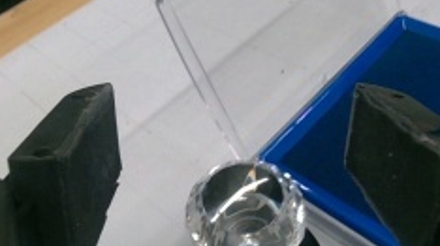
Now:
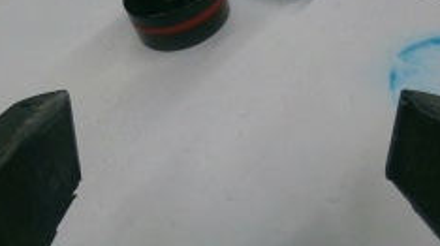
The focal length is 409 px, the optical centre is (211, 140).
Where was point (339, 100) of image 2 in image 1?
out of view
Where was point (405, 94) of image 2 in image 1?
on the gripper
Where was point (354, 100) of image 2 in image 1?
out of view
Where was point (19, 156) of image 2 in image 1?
on the gripper
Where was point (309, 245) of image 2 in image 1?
out of view
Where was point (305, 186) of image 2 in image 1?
out of view
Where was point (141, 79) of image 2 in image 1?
out of view
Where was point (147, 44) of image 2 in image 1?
out of view
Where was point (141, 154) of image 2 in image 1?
out of view
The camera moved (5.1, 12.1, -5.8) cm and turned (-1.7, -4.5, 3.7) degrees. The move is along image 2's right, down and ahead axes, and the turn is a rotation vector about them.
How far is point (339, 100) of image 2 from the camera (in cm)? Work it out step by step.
Same point in image 1: out of view, so can't triangulate
Depth by eye ~ 16.3 cm
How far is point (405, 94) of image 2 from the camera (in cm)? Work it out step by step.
Same point in image 1: it moves with the camera, so can't triangulate
Depth by eye ~ 9.7 cm
